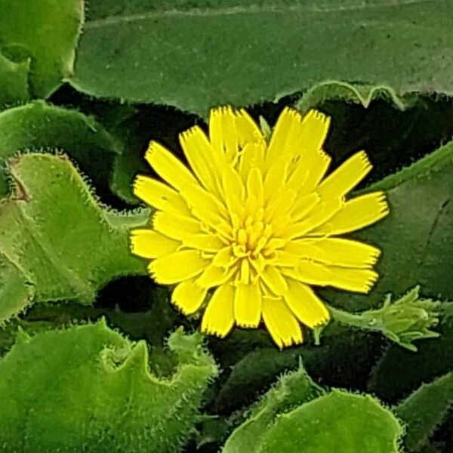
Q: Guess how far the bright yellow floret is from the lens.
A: Roughly 20.3 cm from the viewpoint.
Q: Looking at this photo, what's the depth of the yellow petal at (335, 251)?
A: 20.4 cm.
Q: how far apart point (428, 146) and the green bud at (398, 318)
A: approx 3.4 cm
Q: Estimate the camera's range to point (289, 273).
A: The camera is 20.1 cm from point (289, 273).
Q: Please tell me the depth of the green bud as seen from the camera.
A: It's about 20.0 cm away.
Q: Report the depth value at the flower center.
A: I'd estimate 20.3 cm.
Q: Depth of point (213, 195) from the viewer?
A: 20.4 cm, roughly.
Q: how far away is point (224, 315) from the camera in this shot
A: It's roughly 19.9 cm from the lens.
